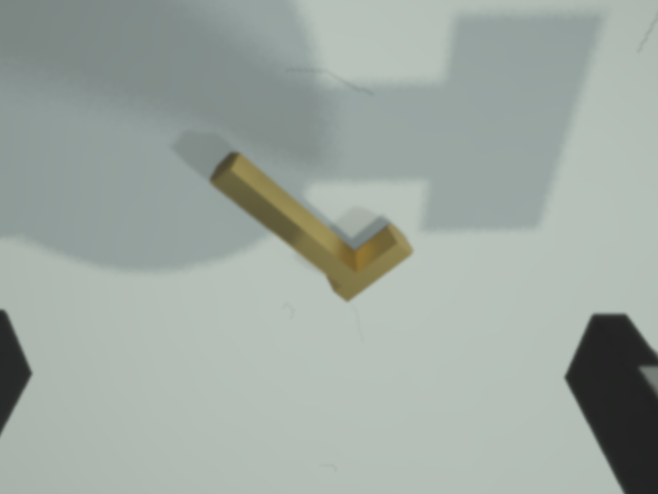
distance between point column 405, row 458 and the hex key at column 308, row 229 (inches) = 3.8
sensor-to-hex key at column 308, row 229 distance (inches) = 4.3
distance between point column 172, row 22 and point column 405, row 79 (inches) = 1.7
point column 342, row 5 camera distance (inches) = 3.6
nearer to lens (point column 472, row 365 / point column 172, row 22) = point column 172, row 22
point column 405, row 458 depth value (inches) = 6.7
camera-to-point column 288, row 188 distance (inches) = 4.4
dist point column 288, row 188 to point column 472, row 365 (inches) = 2.9
